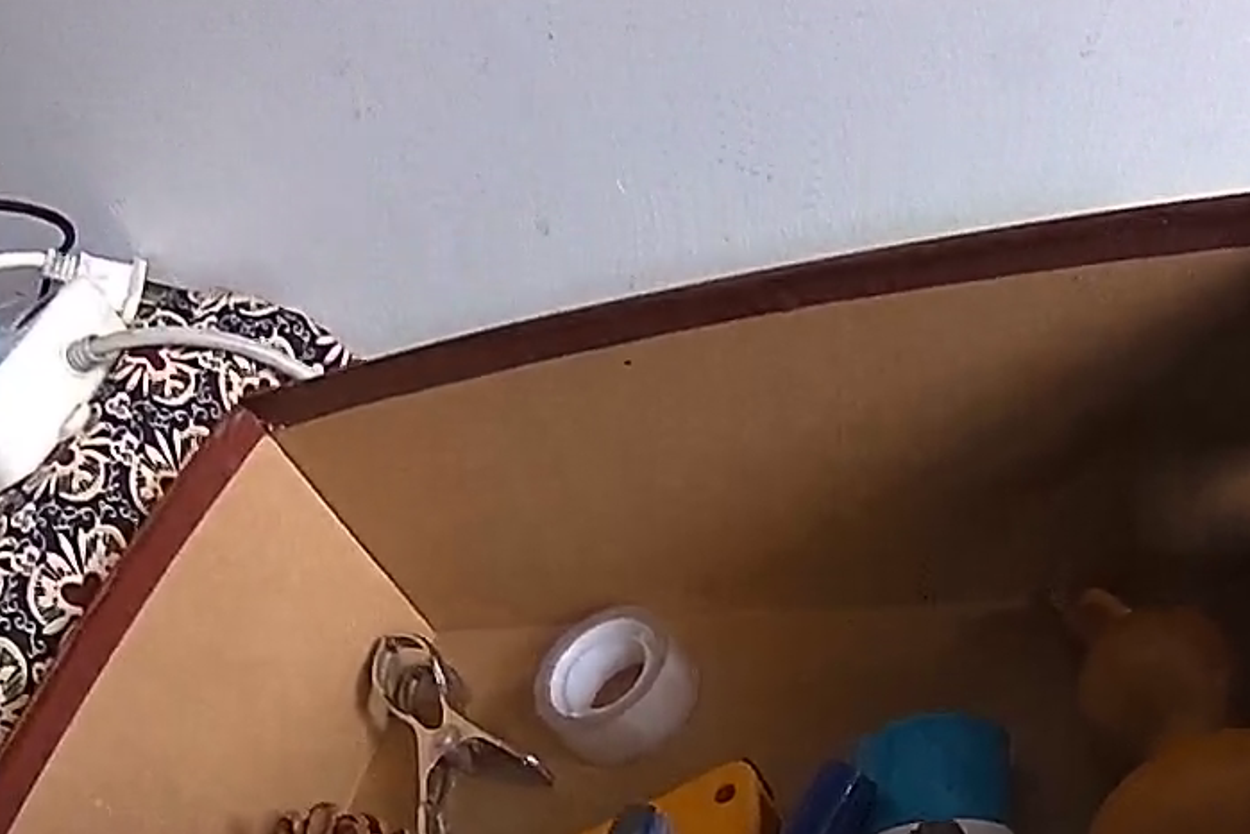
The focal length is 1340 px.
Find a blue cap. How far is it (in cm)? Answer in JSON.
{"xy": [939, 766], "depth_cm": 29.4}
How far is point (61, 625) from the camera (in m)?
0.357
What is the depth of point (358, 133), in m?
0.400
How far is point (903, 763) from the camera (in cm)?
29.7
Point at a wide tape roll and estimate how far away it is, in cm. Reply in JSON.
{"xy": [612, 686], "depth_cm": 38.3}
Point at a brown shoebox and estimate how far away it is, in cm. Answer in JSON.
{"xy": [861, 468], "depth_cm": 33.1}
